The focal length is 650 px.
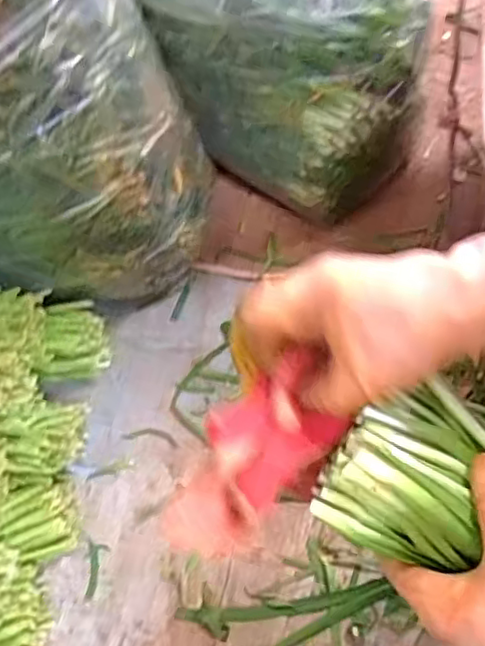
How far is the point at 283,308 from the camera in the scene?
328 millimetres

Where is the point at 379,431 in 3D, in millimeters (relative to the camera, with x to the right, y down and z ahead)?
(77, 59, 346)

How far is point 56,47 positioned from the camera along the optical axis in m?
0.611

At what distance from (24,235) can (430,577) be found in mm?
584

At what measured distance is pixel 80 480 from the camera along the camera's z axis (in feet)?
2.671

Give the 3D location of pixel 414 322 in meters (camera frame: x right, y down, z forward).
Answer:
(0.087, 0.000, 0.308)

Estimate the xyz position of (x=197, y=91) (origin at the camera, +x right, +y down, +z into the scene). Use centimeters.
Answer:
(-4.6, -29.2, 84.6)

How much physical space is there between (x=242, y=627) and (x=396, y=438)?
17.50 inches

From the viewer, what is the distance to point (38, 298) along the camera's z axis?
837 mm

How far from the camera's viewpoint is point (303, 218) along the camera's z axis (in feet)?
3.055

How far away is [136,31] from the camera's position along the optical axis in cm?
72.2

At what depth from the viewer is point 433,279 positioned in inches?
12.34

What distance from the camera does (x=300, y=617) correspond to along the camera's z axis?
0.690m

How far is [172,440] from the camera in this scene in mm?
826

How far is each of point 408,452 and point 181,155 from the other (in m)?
0.618
